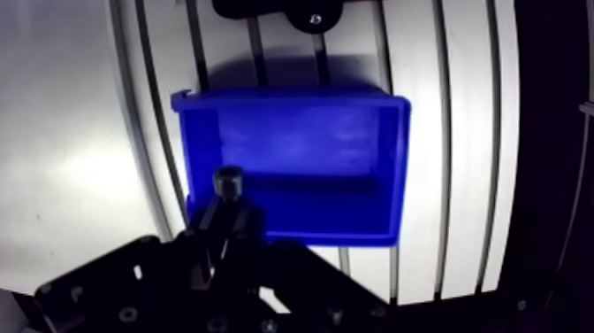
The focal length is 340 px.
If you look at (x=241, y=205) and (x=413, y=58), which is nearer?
(x=241, y=205)

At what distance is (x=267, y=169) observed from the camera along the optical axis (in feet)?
0.964

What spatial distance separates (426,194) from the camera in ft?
0.944

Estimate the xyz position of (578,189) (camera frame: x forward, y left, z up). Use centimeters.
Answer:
(101.7, -116.1, -5.4)

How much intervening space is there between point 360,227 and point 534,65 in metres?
1.102

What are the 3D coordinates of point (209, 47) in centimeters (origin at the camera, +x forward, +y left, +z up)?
(26.2, 7.0, 10.7)

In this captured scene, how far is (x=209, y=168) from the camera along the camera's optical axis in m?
0.284

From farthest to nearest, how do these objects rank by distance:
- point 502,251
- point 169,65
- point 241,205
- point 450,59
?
point 502,251
point 169,65
point 450,59
point 241,205

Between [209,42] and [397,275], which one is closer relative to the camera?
[209,42]

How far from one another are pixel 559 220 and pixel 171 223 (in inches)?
56.80

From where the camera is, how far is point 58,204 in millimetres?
328

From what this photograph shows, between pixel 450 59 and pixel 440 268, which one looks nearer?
pixel 450 59

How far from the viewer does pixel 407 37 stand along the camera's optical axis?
0.242 m

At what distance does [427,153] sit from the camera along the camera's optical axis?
274 mm

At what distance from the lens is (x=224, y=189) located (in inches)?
6.33

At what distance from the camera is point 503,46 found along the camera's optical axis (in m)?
0.232

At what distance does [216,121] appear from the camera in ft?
0.917

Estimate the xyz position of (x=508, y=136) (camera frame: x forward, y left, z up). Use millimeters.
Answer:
(259, -194, 35)

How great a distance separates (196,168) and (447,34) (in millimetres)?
234

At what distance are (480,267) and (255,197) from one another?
251mm

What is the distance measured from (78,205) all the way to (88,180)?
4.1 centimetres

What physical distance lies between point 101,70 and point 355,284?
0.288 meters

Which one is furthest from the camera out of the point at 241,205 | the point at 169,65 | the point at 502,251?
the point at 502,251
